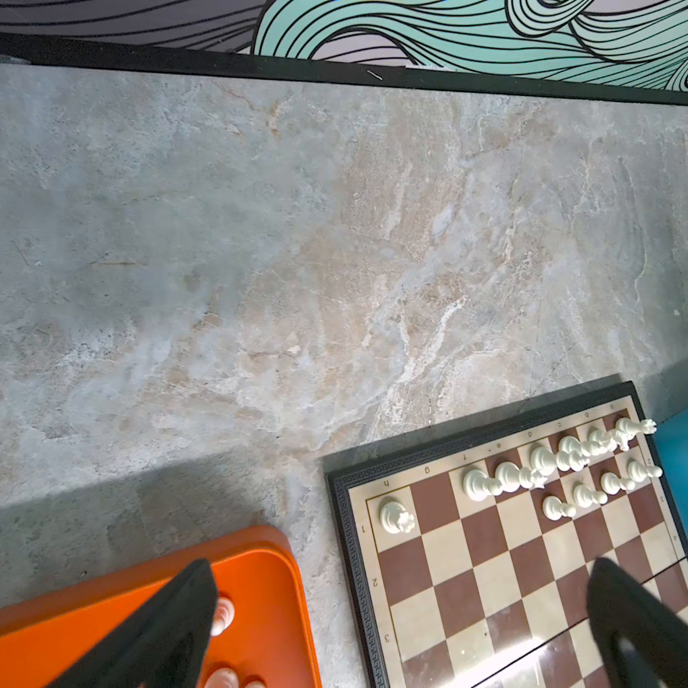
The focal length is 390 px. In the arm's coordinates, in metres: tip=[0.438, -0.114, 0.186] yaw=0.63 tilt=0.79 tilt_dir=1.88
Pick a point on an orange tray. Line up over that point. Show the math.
Orange tray: at (269, 571)
Spot straight below the gripper: (317, 509)
Error right in the picture ≈ -0.027 m
Error up in the picture ≈ -0.032 m
Picture right, in the arm's axes = (cos(yaw), sin(yaw)) = (cos(0.63), sin(0.63)) = (0.808, 0.589)
Picture up, in the arm's axes = (-sin(yaw), cos(yaw)) = (-0.589, 0.808)
Move = error right · picture right + error up · picture up = -0.027 · (0.808, 0.589) + (-0.032) · (-0.589, 0.808) = (-0.003, -0.042) m
Target = tip + move = (0.438, -0.114) + (-0.003, -0.042) = (0.435, -0.156) m
Distance to move = √((-0.003)² + (-0.042)²) = 0.042 m
Lined up before the move (within 0.02 m)? 0.042 ≥ 0.02, so no
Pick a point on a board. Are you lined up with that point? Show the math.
Board: at (484, 595)
Spot straight below the gripper: (317, 509)
Error right in the picture ≈ 0.114 m
Error up in the picture ≈ -0.054 m
Picture right, in the arm's axes = (cos(yaw), sin(yaw)) = (cos(0.63), sin(0.63)) = (0.808, 0.589)
Picture up, in the arm's axes = (-sin(yaw), cos(yaw)) = (-0.589, 0.808)
Move = error right · picture right + error up · picture up = 0.114 · (0.808, 0.589) + (-0.054) · (-0.589, 0.808) = (0.124, 0.024) m
Target = tip + move = (0.438, -0.114) + (0.124, 0.024) = (0.562, -0.090) m
Distance to move = √(0.124² + 0.024²) = 0.126 m
Lined up (within 0.02 m)? 0.126 ≥ 0.02, so no
